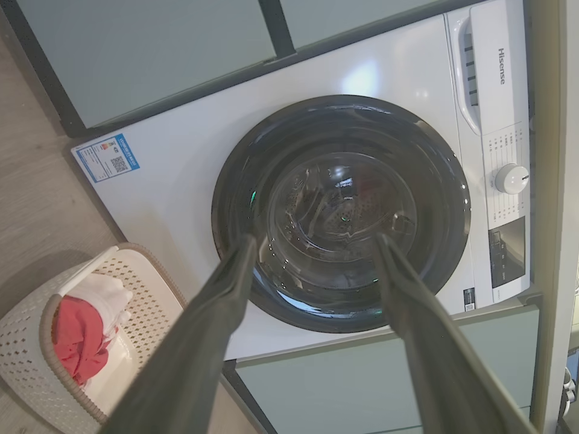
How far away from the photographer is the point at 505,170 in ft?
1.594

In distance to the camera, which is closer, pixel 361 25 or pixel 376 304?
pixel 361 25

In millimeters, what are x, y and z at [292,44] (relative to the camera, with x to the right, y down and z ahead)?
(5, -274, 463)

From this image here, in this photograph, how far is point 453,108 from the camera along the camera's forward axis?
459 millimetres

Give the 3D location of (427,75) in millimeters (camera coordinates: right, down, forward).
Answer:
(218, -226, 444)

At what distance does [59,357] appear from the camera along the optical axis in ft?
1.354

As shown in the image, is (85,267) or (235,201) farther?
(235,201)

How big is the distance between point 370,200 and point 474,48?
0.302 meters

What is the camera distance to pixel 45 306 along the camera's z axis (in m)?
0.383

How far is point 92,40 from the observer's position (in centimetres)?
51.2

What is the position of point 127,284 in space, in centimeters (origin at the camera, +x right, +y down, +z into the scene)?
(-29.8, 12.5, 58.4)

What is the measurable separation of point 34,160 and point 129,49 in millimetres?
270

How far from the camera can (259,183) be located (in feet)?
1.827

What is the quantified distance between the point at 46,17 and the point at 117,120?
0.195 metres

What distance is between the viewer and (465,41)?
1.357ft

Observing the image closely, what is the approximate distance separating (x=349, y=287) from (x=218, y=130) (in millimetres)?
411

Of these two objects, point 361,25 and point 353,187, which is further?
point 353,187

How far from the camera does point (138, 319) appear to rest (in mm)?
621

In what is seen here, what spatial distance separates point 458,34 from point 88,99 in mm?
637

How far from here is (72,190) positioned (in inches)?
24.53

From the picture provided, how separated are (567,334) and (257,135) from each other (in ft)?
2.748
